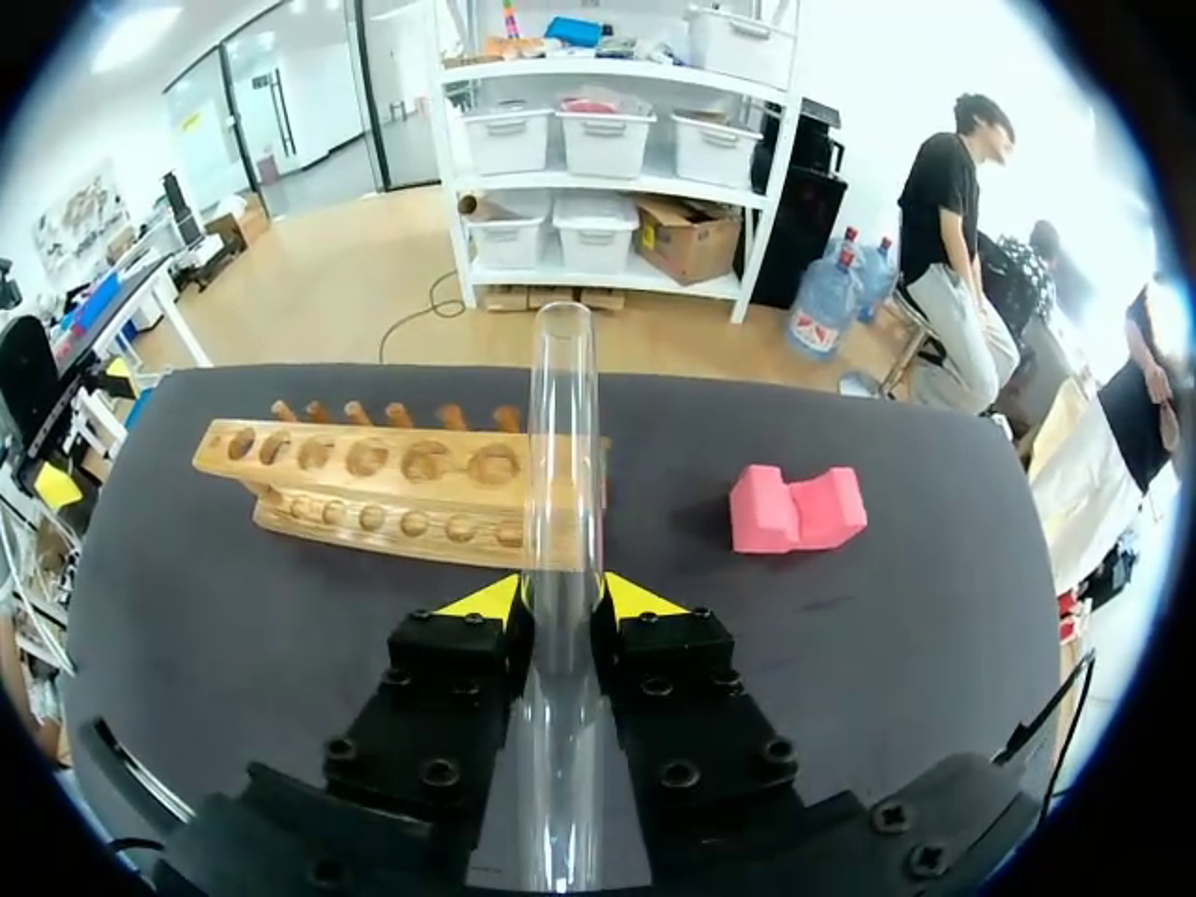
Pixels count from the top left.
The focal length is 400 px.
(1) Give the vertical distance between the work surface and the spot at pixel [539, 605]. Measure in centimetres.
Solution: Around 11.7cm.
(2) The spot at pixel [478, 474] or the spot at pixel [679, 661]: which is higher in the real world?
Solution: The spot at pixel [679, 661].
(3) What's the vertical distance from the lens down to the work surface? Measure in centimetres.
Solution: Around 22.2cm.
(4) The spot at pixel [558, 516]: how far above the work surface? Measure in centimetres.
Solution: Around 12.5cm.
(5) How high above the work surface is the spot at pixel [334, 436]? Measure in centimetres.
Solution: Around 8.4cm.
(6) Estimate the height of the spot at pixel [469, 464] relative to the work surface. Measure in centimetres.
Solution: Around 8.5cm.
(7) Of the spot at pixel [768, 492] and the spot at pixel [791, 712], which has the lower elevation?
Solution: The spot at pixel [791, 712].
